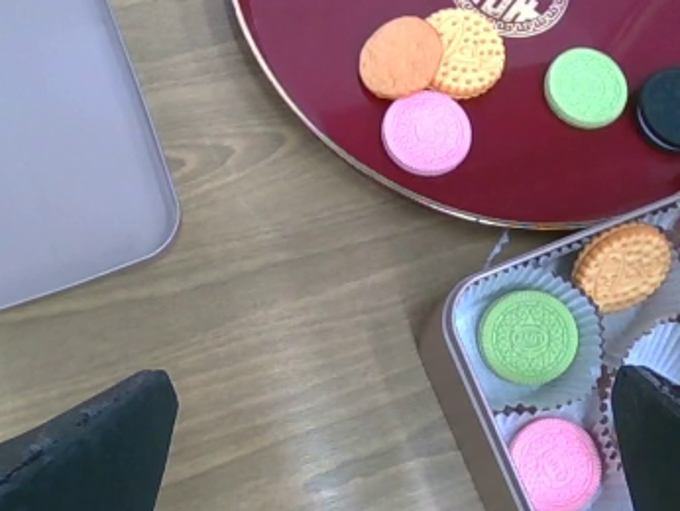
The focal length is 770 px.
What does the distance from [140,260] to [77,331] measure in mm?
41

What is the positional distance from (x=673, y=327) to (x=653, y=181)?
8.4cm

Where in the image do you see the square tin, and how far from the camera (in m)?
[456,390], 0.315 m

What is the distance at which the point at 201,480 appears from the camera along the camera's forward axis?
331 millimetres

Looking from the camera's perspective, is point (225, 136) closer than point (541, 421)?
No

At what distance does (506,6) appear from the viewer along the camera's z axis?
16.08 inches

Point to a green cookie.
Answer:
[527, 337]

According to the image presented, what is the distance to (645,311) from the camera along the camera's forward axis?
35.1 cm

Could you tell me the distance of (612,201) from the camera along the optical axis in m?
0.380

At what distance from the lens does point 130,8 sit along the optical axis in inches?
15.44

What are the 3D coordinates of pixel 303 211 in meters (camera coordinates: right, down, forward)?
(-0.017, -0.021, 0.370)

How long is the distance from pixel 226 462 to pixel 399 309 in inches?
4.10

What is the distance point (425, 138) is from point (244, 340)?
130mm

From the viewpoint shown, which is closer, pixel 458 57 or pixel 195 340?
pixel 195 340

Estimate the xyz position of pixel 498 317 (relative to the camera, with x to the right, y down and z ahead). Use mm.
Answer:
(73, 28, 346)

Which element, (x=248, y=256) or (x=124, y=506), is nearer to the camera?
(x=124, y=506)

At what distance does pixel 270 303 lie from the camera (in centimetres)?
35.6

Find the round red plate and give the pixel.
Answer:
(295,75)

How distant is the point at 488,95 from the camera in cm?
39.2

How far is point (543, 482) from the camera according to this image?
0.329 m
